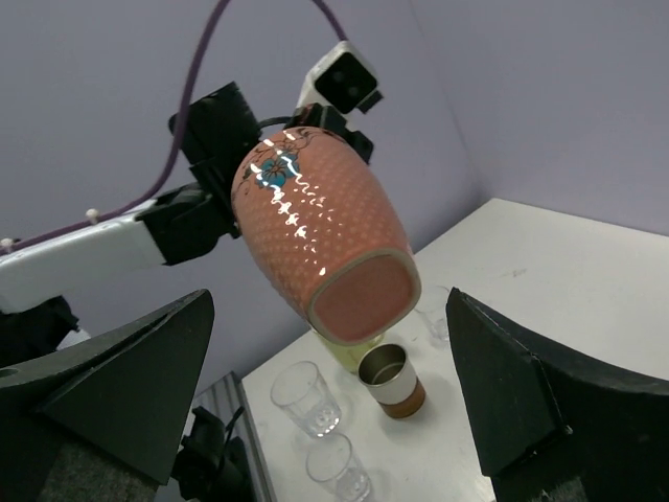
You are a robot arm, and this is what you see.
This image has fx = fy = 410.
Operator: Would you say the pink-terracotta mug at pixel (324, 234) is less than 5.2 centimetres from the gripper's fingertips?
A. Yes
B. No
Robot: A
